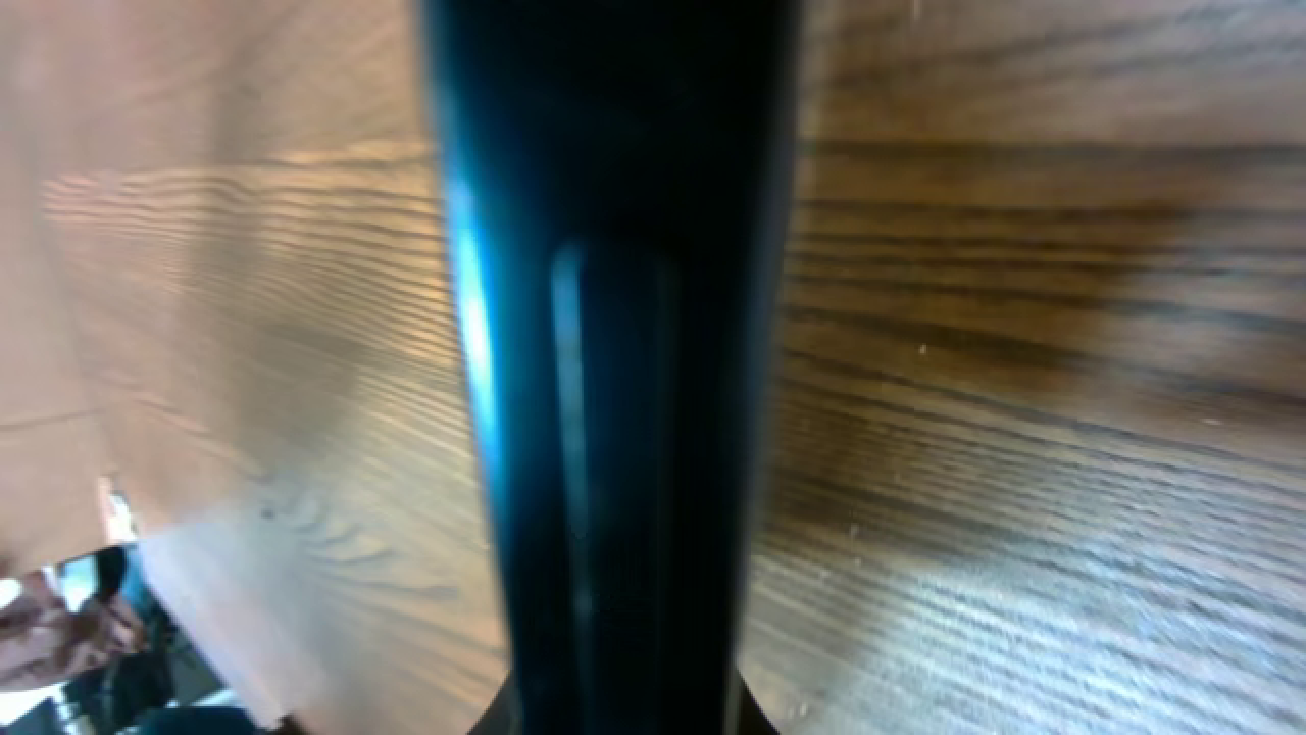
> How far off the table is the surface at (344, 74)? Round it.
0.00 meters.
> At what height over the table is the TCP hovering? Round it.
0.06 meters.
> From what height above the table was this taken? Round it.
0.12 meters.
